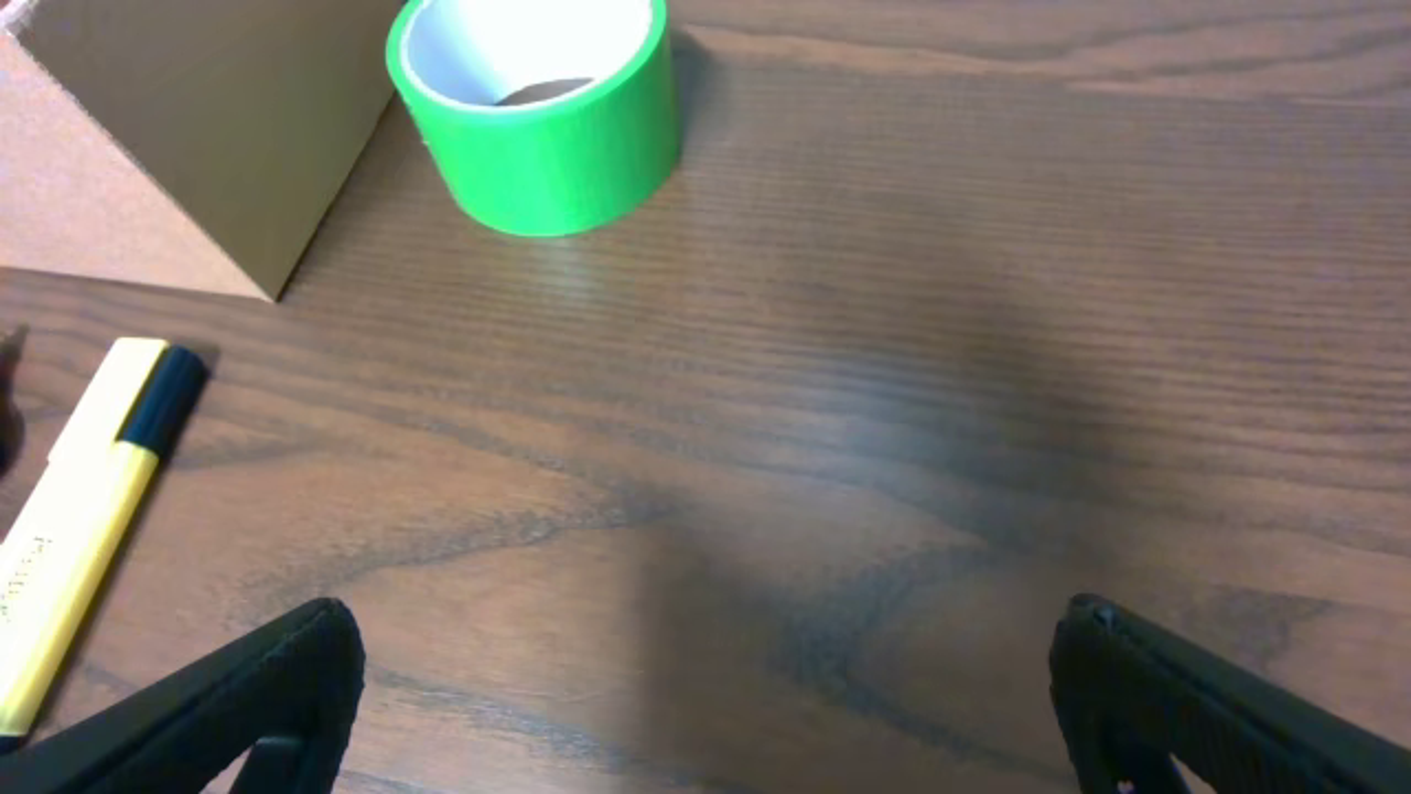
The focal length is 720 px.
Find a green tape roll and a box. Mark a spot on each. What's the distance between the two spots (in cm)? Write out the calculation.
Green tape roll: at (552, 164), depth ≈ 21.5 cm
Box: at (192, 106), depth ≈ 19.3 cm
Offset across the image ≈ 9.4 cm
Depth offset = 21.5 - 19.3 = 2.2 cm
Distance = √(offset across the image² + depth offset²) = √(9.4² + 2.2²) = 9.7 cm
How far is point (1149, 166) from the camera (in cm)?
24.0
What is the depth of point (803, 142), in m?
0.26
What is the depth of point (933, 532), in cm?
18.6
